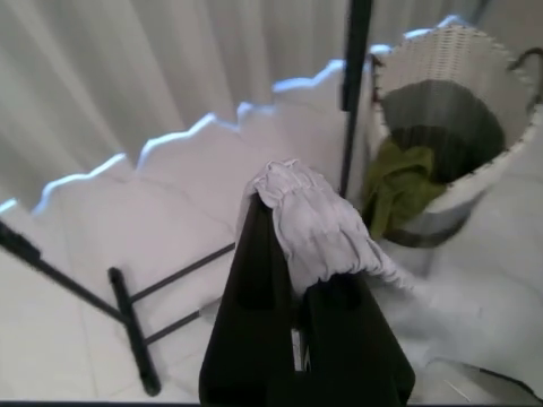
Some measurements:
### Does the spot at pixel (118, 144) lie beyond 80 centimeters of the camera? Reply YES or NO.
YES.

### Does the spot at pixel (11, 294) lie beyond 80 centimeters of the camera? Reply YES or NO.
YES.

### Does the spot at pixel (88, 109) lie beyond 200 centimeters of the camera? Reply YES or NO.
NO.

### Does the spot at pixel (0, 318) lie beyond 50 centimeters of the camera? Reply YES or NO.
YES.

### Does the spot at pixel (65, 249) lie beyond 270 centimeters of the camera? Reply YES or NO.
NO.

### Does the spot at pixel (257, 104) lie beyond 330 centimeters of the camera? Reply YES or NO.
NO.

